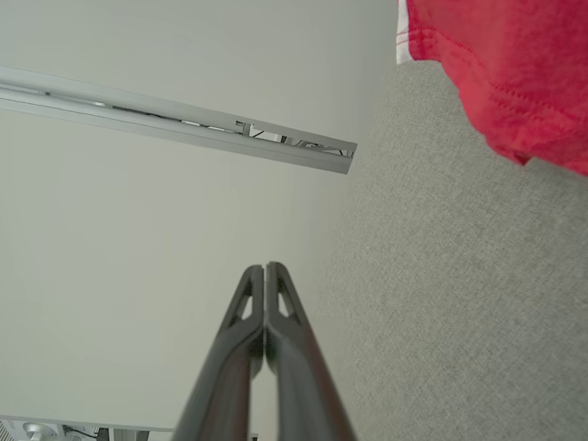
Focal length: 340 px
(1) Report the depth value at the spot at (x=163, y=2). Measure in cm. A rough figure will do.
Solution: ~61 centimeters.
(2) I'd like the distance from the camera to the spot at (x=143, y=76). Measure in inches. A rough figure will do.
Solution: ~26 inches.
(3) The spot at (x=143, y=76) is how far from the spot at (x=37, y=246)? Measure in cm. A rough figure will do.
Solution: ~47 centimeters.
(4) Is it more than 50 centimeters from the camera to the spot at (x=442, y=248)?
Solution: No.
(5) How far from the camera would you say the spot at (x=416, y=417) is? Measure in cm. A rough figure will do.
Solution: ~20 centimeters.
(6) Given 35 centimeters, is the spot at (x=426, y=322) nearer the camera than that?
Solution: Yes.
